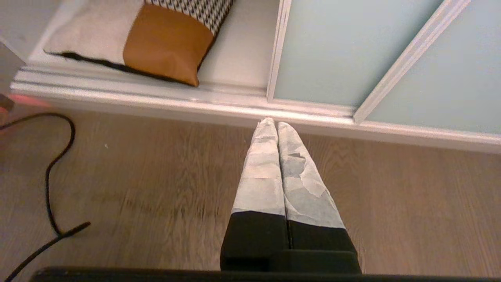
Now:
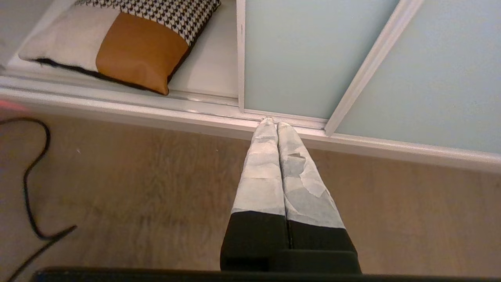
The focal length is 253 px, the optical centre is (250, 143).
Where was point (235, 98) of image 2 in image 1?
[264, 89]
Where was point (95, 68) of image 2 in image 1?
[122, 61]
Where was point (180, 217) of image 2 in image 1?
[214, 209]
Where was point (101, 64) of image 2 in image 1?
[128, 56]
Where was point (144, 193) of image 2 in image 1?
[176, 186]
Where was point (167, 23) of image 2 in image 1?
[193, 13]
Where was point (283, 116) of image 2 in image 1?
[311, 106]
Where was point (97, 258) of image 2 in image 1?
[135, 251]
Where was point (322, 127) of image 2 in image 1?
[351, 116]
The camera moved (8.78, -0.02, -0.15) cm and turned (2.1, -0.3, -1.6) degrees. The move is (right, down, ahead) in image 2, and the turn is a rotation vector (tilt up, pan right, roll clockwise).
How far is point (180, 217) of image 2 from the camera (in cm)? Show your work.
Same point in image 1: (214, 209)
Lens distortion: small
With the camera's turn undone = (214, 209) rotated by (-2.1, 0.3, 1.6) degrees = (213, 218)
Shift in x = 213 - 180 = 33 px
Pixels from centre = 213 - 250 = -37 px
Depth = (focal length * move right - pixels from centre * move ahead) / shift = (253 * 8.78 - (-37) * (-0.15)) / 33 = (2221.34 - 5.55) / 33 = 2215.79 / 33 = 67.1 cm
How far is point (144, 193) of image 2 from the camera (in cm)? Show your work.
Same point in image 1: (176, 186)
Lens distortion: small
With the camera's turn undone = (176, 186) rotated by (-2.1, 0.3, 1.6) degrees = (176, 193)
Shift in x = 176 - 144 = 32 px
Pixels from centre = 176 - 250 = -74 px
Depth = (focal length * move right - pixels from centre * move ahead) / shift = (253 * 8.78 - (-74) * (-0.15)) / 32 = (2221.34 - 11.1) / 32 = 2210.24 / 32 = 69.1 cm
